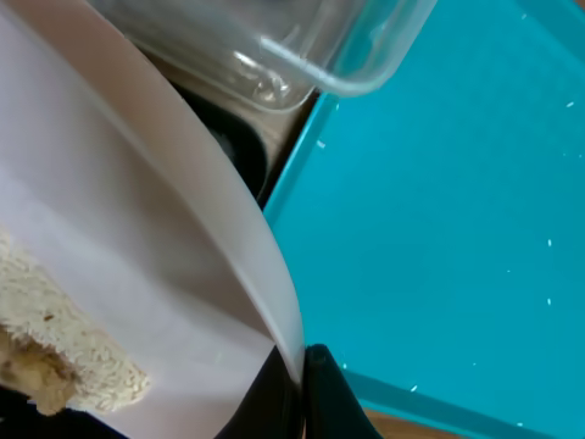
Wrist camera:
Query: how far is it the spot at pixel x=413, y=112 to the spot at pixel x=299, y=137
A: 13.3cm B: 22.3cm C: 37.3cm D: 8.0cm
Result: D
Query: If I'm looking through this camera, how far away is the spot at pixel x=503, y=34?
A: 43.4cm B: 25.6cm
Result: B
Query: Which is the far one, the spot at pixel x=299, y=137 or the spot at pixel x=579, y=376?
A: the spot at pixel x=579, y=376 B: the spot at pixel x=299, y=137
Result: A
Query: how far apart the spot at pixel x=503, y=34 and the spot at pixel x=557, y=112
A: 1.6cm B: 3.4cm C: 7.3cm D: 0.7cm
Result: C
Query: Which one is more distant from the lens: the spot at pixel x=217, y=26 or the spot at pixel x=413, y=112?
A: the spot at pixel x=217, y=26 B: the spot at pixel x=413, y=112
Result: B
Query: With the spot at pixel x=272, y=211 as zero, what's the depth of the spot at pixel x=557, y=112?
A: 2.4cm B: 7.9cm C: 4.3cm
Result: C
